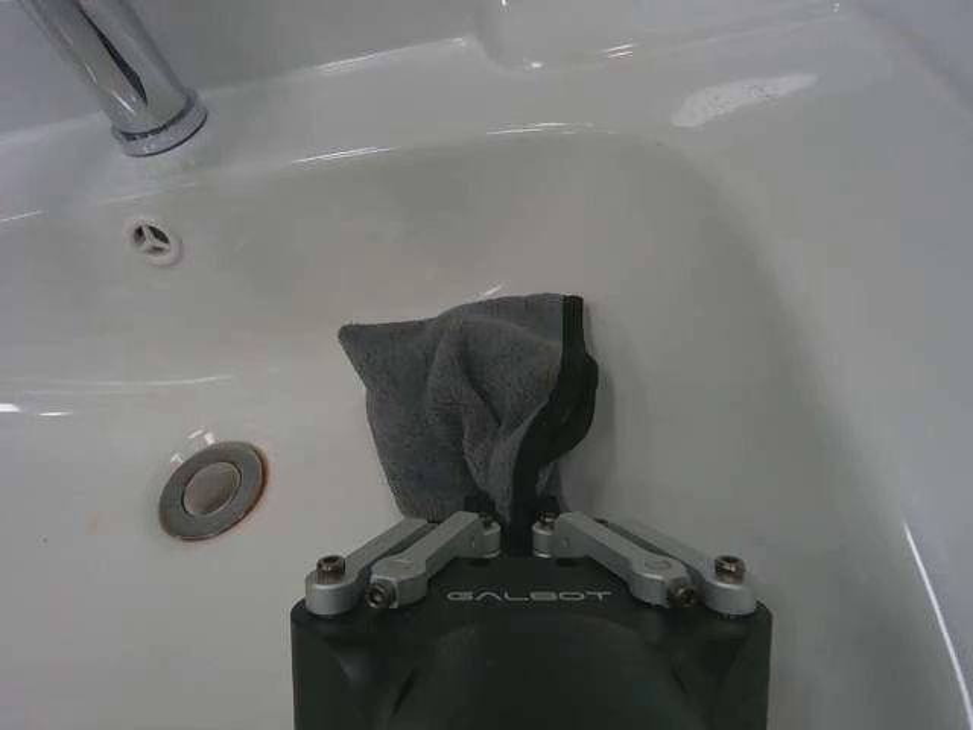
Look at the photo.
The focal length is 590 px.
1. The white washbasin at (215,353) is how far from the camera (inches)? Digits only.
12.8
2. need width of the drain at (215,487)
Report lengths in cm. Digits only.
5.9
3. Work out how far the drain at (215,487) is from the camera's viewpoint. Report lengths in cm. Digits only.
31.6
